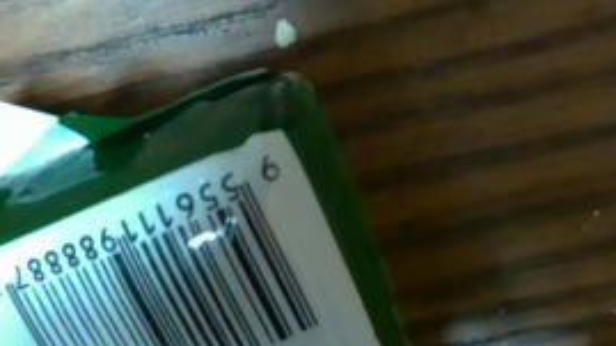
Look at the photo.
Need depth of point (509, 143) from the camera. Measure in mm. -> 89 millimetres
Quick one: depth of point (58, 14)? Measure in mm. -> 83 millimetres
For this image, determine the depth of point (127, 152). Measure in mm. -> 77 millimetres
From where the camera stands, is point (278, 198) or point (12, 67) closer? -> Point (278, 198)
